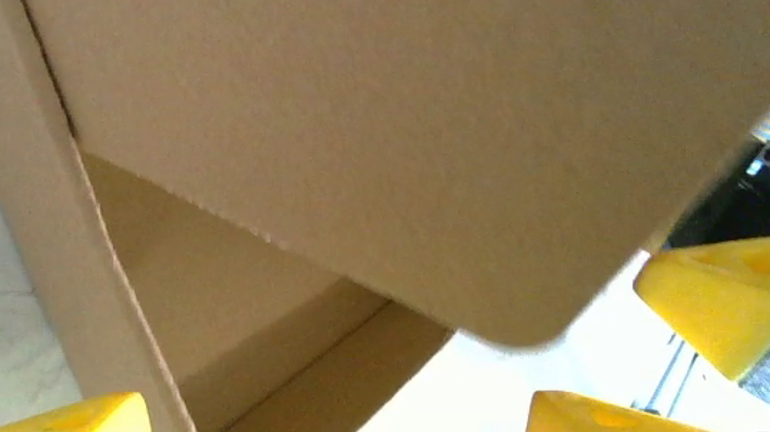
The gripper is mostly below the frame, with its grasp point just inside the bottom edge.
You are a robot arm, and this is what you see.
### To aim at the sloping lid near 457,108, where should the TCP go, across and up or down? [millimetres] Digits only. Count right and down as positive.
13, -55

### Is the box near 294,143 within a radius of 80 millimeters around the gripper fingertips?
yes

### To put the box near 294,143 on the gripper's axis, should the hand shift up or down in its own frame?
up

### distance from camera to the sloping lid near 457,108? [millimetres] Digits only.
62

